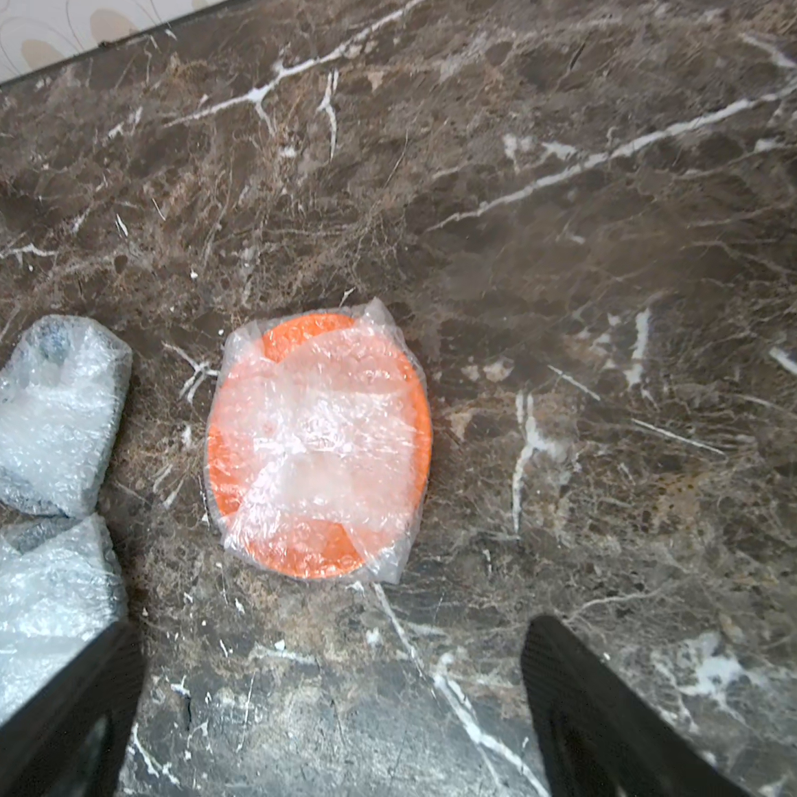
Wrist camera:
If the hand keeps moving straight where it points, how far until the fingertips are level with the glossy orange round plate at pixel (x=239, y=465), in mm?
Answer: 169 millimetres
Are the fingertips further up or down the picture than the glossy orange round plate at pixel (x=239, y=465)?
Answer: down
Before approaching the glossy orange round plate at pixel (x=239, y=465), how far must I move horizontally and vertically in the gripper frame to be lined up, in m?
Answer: left by 0.058 metres, down by 0.081 metres
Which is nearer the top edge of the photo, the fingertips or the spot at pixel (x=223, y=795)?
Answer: the fingertips
